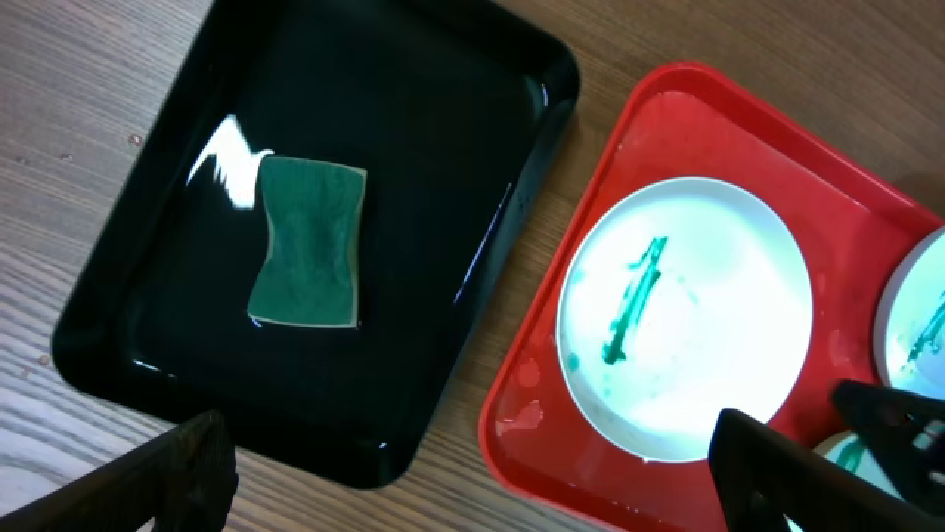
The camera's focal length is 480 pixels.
> What lateral offset do the fingertips have to make up to be aligned with the black tray @ (443,118), in millimeters? Roughly is fine. Number only. Count right as positive.
-18
> In the end effector frame, what up/down move lines me up with the black tray @ (443,118), in millimeters? Roughly is fine. Number only. Use signs: + is down.
-25
> whats the distance gripper tips -> the red tray @ (532,429)
[millimeters] Roughly is fine. Number only.
235
> How far is it from the fingertips to the green sponge, in millimeters? Roughly is fine. Number only.
189
> Would a 100 mm advance of the TCP along its approach vector fall short of the black tray @ (443,118)?
yes
